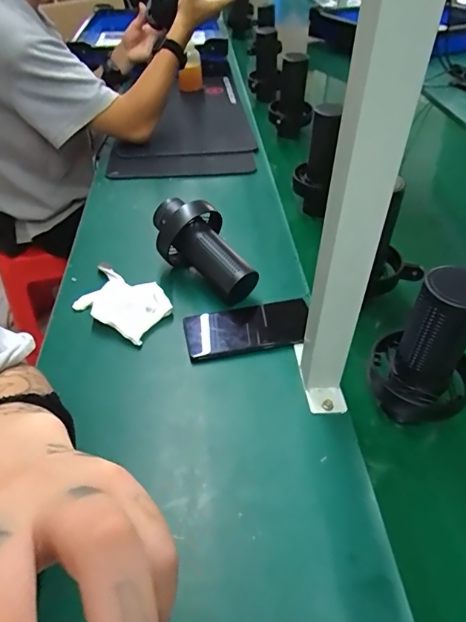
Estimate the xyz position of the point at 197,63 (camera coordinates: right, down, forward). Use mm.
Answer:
(-89, -624, 1117)

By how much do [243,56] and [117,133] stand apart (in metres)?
0.82

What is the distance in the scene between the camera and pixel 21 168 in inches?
37.54

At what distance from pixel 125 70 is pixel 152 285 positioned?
68.9 cm

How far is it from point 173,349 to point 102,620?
0.44m

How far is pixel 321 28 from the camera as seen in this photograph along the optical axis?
1.40 metres

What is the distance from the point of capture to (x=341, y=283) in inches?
16.89

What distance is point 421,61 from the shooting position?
0.913ft

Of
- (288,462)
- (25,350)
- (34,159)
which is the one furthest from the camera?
(34,159)

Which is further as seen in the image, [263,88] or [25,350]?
[263,88]

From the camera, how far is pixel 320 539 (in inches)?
14.82

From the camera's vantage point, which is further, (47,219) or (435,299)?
(47,219)

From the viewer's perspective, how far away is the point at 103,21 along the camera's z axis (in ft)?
4.88

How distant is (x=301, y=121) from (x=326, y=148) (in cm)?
35.3

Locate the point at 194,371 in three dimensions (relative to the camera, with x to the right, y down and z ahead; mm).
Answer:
(-46, 71, 521)

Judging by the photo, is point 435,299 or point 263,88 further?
point 263,88

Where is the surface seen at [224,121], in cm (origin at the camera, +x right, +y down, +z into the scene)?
(-1.9, -43.0, 100.4)

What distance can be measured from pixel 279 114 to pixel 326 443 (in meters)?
0.73

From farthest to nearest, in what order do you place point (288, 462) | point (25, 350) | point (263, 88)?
point (263, 88) → point (288, 462) → point (25, 350)

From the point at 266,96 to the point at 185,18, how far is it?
307mm

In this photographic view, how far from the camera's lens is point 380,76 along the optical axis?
334mm

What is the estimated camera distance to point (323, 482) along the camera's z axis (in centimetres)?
41.7

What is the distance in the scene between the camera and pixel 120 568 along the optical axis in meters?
0.10
